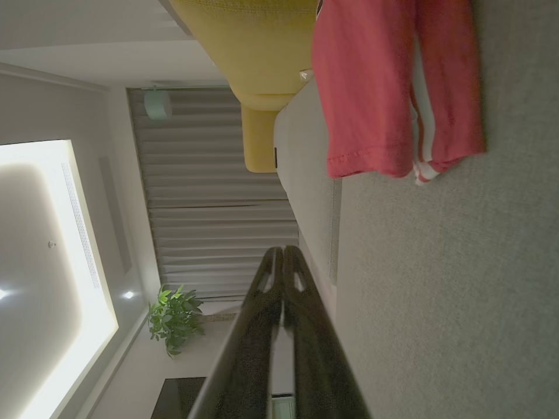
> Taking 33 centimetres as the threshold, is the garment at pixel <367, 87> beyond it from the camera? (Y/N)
N
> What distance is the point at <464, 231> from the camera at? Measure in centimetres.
15.8 centimetres
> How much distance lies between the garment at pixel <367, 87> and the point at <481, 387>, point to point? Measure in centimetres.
19.5 centimetres
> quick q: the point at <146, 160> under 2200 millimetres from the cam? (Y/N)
N
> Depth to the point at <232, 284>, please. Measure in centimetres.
439.5 centimetres
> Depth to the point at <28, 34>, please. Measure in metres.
1.641 metres
